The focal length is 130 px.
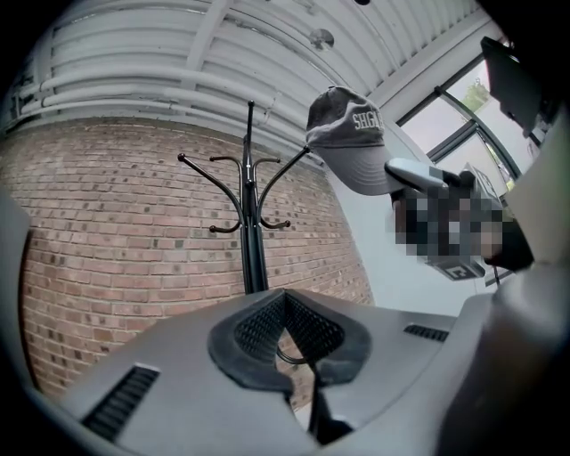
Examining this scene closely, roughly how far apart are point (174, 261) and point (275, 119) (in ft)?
4.413

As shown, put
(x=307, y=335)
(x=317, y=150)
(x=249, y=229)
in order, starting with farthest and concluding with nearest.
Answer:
(x=249, y=229) > (x=317, y=150) > (x=307, y=335)

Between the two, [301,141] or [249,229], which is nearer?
[249,229]

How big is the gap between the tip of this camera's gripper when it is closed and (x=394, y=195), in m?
0.177

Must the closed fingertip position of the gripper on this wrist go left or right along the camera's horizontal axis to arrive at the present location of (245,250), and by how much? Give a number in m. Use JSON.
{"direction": "left", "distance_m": 0.096}

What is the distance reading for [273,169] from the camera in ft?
3.889

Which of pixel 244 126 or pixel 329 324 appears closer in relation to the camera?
pixel 329 324

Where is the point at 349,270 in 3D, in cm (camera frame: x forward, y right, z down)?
(115.9, 61.5, 41.9)

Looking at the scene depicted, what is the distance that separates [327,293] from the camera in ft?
2.942

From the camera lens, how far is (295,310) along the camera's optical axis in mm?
92

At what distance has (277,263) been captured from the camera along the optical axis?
790 millimetres

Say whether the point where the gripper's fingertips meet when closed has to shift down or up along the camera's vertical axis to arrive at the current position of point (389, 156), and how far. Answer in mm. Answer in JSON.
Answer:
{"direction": "up", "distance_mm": 152}

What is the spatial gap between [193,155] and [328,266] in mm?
1297

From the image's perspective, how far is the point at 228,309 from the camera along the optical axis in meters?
0.074

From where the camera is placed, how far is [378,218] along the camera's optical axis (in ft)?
4.124

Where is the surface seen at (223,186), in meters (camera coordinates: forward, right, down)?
(0.321, -0.155, -0.101)

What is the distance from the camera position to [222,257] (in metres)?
0.624

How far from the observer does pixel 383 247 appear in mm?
1196

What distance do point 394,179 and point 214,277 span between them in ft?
2.295

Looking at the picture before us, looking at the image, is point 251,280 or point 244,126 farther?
point 244,126

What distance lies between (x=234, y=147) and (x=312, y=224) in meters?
0.952

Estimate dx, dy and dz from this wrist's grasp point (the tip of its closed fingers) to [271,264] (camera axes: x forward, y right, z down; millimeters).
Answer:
(652, -84, 174)

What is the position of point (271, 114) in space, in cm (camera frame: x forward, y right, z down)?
(101.8, -11.9, -102.2)

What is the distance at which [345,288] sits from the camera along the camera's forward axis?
3.359 ft

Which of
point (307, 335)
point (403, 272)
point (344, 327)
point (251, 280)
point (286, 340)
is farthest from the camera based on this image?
point (403, 272)

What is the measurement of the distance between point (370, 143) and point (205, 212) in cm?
75.7

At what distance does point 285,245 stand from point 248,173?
1.949ft
